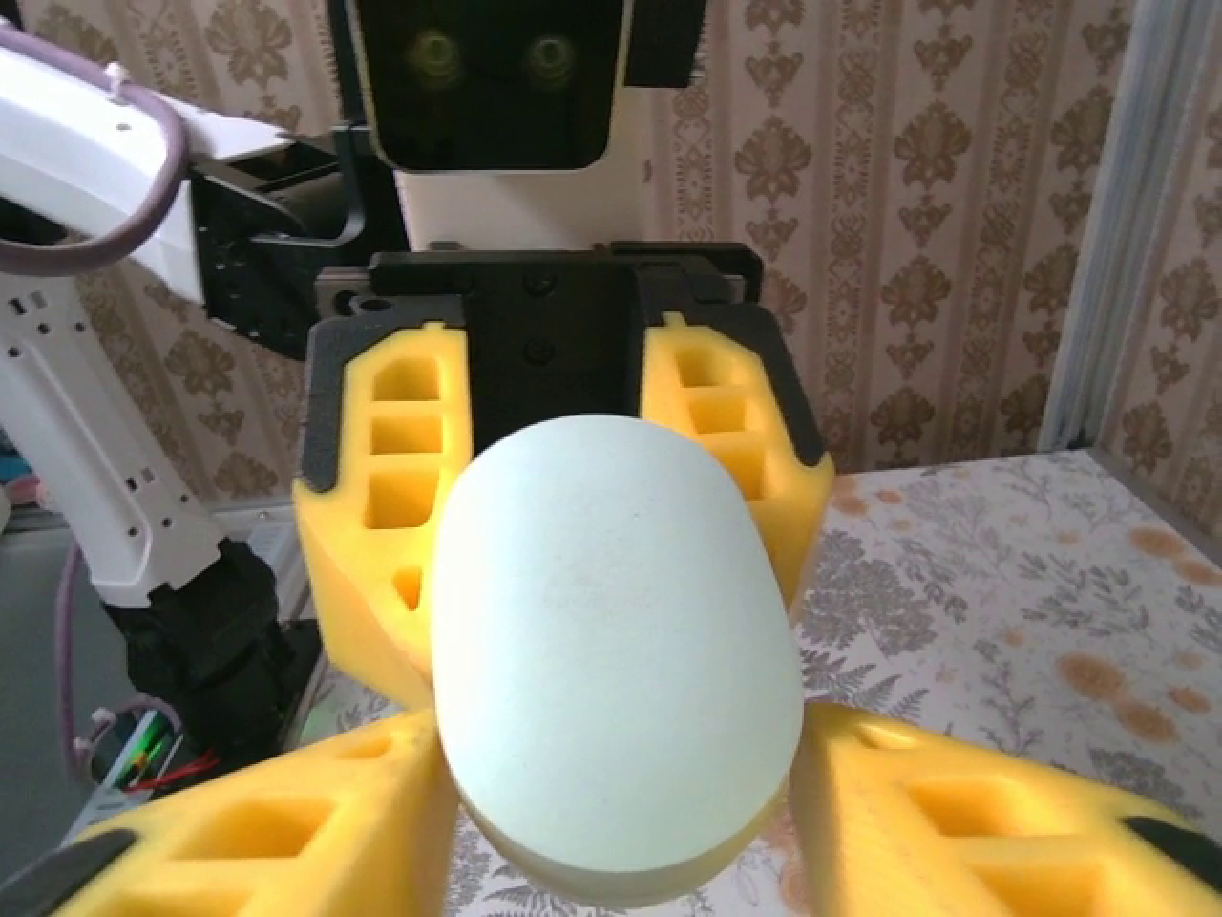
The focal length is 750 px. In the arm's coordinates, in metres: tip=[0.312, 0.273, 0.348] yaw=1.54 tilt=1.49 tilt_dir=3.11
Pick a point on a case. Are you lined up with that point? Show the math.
Case: pixel (611, 669)
Where the gripper would land if lowered straight down: (626, 742)
Error right in the picture ≈ -0.001 m
Error up in the picture ≈ -0.008 m (measured parallel to the ground, though from here the point appears above the landing spot)
Picture right, in the arm's axes = (cos(yaw), sin(yaw)) = (cos(1.54), sin(1.54)) = (0.031, 1.000)
Picture up, in the arm's axes = (-sin(yaw), cos(yaw)) = (-1.000, 0.031)
Move = error right × picture right + error up × picture up = -0.001 × (0.031, 1.000) + (-0.008) × (-1.000, 0.031) = (0.008, -0.001) m
Goal = tip + move = (0.312, 0.273) + (0.008, -0.001) = (0.320, 0.272) m
Distance to move = √(0.008² + (-0.001)²) = 0.008 m
Lined up (within 0.02 m)? 0.008 < 0.02, so yes
